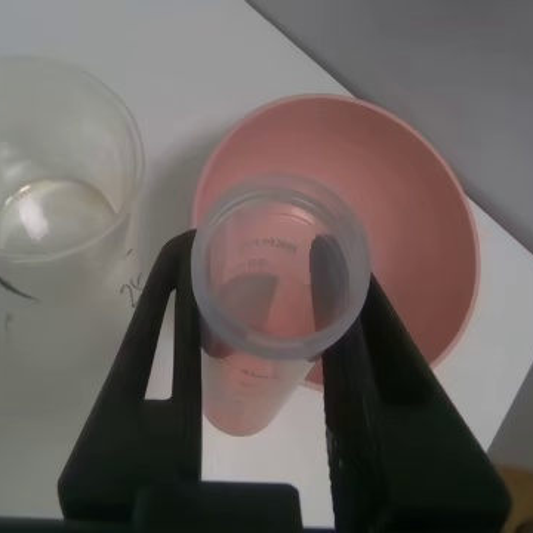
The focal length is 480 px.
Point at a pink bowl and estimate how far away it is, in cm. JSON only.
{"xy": [327, 138], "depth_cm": 26.8}
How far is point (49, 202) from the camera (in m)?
0.274
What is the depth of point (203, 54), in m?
0.322
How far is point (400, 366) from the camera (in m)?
0.084
